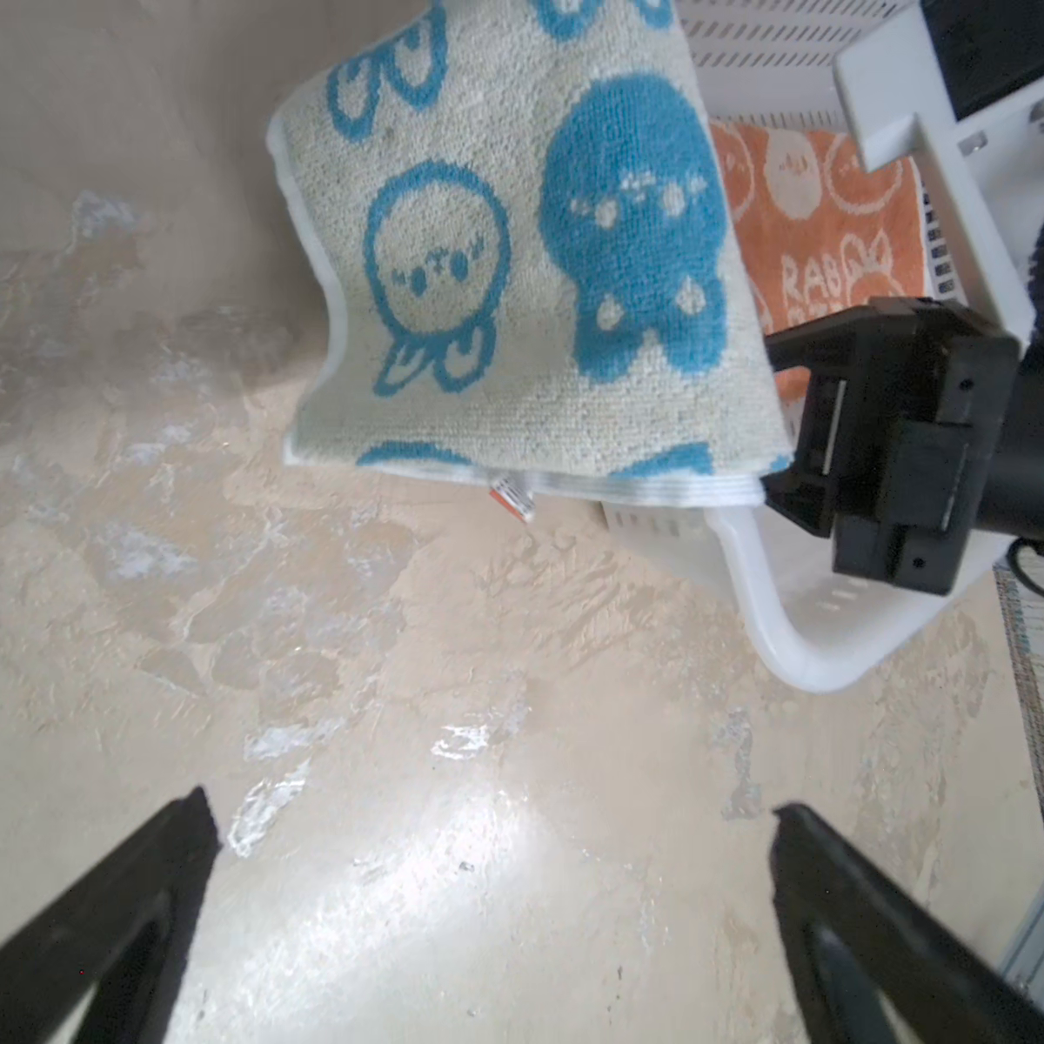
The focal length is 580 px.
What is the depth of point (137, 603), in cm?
18.5
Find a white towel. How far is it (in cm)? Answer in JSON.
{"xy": [501, 171], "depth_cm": 15.4}
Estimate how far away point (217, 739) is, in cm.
19.4
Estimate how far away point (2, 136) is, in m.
0.174
